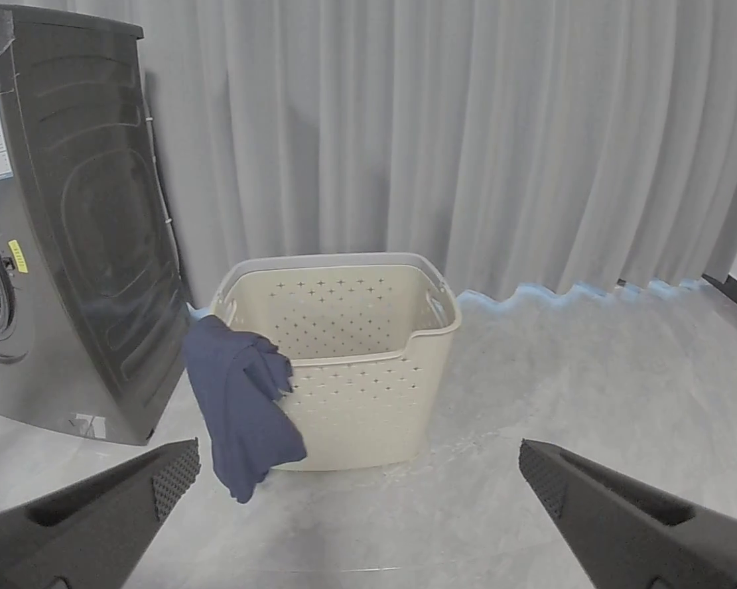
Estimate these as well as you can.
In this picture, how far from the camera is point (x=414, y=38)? ~703 mm.
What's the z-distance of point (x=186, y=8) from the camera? ~639 mm.
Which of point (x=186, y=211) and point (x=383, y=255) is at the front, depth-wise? Point (x=383, y=255).
